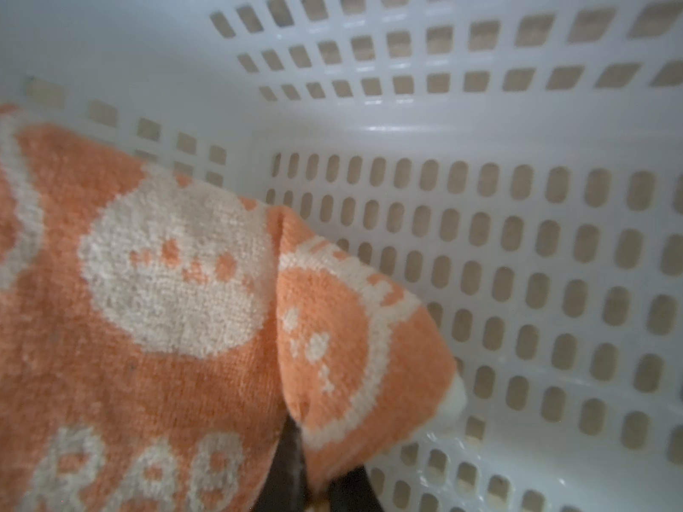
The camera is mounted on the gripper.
Is the spot at (71, 346) in excess of 3 centimeters from the lens? Answer in JSON.
=> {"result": true}
What's the camera's distance to the spot at (190, 280)? Use centimeters. Round it. Answer in JSON.
=> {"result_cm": 7}
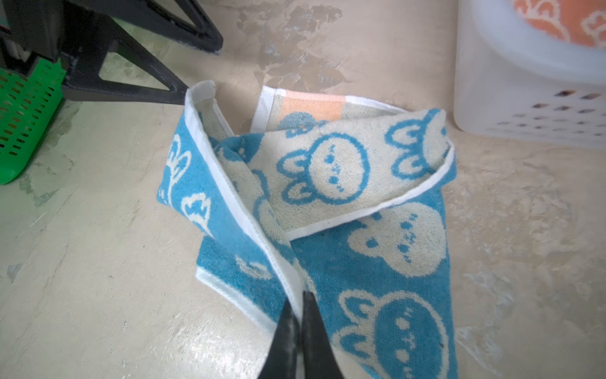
Is the spot at (474, 316) in excess of 10 centimeters from the lens? Answer in JSON.
=> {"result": true}
What's the camera's distance to the spot at (480, 300)? Use centimeters. Round it. Answer in JSON.
=> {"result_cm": 15}
